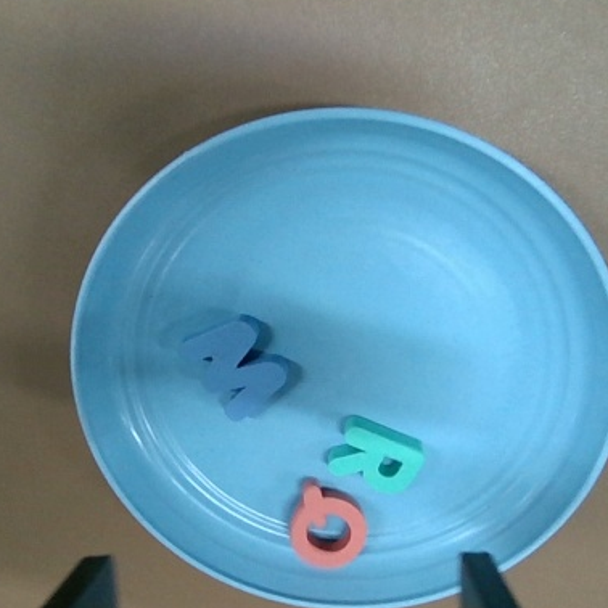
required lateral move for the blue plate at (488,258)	Right
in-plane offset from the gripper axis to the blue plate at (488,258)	Right by 67 mm; up by 81 mm
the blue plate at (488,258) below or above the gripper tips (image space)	Above
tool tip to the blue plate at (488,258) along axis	64 mm
